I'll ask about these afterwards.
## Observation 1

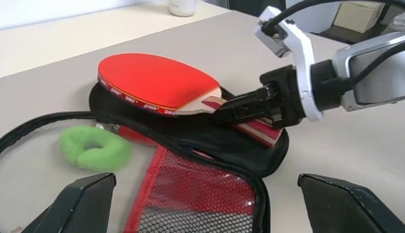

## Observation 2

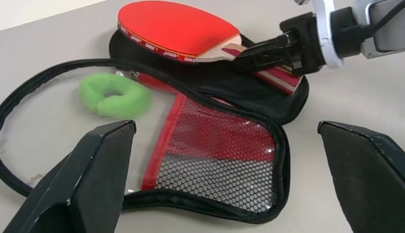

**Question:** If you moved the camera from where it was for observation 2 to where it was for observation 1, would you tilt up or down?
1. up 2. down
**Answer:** 1

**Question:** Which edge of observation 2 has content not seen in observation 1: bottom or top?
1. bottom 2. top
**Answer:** 1

